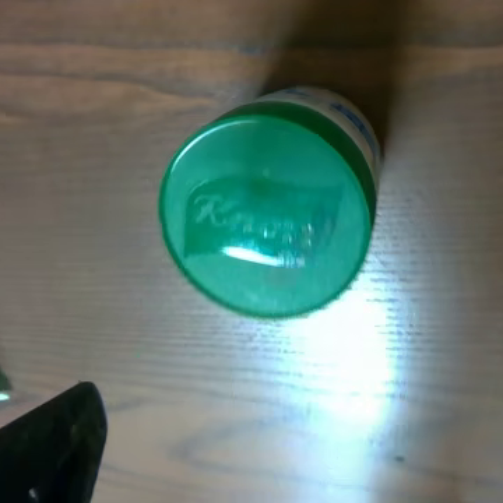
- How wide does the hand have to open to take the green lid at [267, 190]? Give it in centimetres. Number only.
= 6.2
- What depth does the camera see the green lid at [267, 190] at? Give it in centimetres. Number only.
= 12.7
